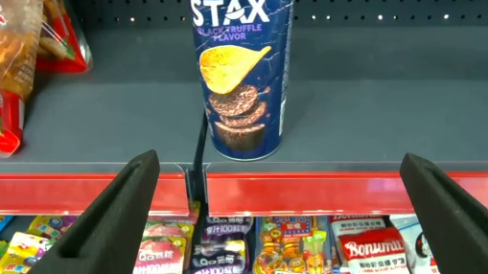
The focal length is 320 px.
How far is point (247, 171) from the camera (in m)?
0.27
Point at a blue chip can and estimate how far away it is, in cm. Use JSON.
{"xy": [239, 77], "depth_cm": 22.2}
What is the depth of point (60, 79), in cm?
38.2
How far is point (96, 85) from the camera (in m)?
0.37
